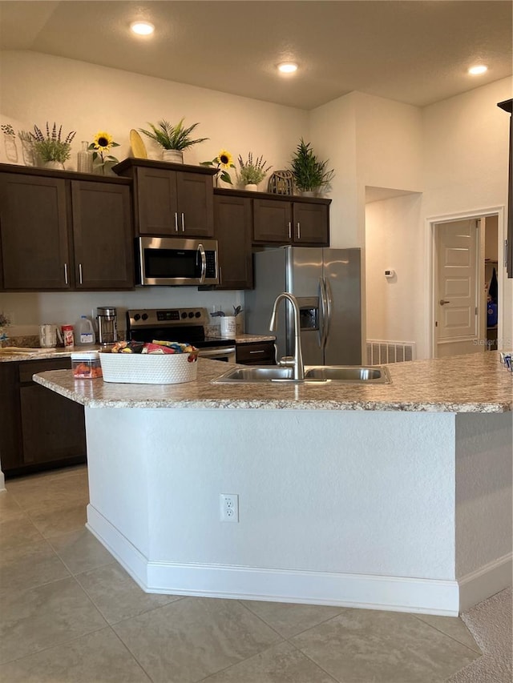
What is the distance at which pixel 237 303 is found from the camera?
5219 mm

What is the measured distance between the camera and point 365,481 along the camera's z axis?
204 centimetres

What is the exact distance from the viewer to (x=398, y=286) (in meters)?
5.82

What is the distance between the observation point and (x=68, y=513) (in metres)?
3.11

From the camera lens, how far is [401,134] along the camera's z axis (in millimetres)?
5410

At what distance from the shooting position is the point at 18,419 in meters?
3.67

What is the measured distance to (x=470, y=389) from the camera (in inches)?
75.5

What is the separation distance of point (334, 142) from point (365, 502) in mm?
4169

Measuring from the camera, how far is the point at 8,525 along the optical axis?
2.97 metres

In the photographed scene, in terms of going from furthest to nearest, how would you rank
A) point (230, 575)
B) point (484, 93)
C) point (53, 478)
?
point (484, 93) > point (53, 478) > point (230, 575)

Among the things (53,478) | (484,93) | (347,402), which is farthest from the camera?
(484,93)

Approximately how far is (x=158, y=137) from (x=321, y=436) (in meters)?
3.38

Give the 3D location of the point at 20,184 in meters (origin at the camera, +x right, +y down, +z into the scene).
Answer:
(-1.67, -1.11, 3.77)

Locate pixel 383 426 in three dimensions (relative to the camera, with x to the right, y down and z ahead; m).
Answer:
(0.48, 0.32, 2.01)

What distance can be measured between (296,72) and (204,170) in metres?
1.17

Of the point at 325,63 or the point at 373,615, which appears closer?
the point at 373,615

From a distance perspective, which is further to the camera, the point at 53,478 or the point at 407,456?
the point at 53,478

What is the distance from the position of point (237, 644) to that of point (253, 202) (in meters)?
3.86

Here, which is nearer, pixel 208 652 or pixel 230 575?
pixel 208 652

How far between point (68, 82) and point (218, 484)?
362 cm

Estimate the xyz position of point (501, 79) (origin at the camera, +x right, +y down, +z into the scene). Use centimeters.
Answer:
(221, -236, 481)

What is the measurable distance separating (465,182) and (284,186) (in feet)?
5.71

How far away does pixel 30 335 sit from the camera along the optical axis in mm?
4160
